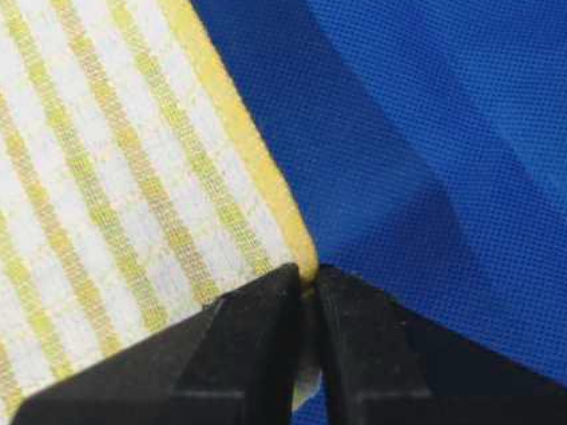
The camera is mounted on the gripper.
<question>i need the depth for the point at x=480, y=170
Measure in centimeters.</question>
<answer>It's roughly 21.0 centimeters from the lens.</answer>
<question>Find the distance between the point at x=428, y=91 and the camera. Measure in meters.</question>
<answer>Around 0.217 meters.</answer>
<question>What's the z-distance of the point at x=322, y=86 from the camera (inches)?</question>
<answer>I'd say 8.6 inches.</answer>
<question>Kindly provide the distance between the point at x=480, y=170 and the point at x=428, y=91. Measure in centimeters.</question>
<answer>About 2.4 centimeters apart.</answer>
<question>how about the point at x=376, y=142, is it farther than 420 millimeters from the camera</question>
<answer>no</answer>
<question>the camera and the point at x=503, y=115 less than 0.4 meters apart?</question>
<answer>yes</answer>
